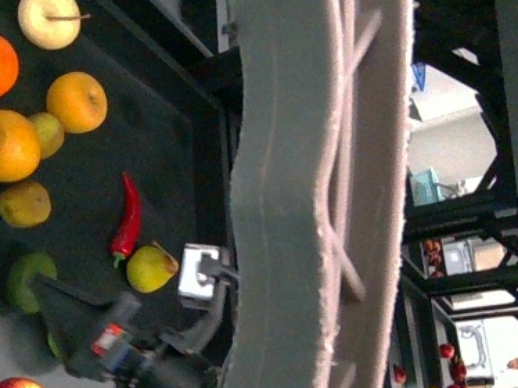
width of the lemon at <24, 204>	0.059 metres
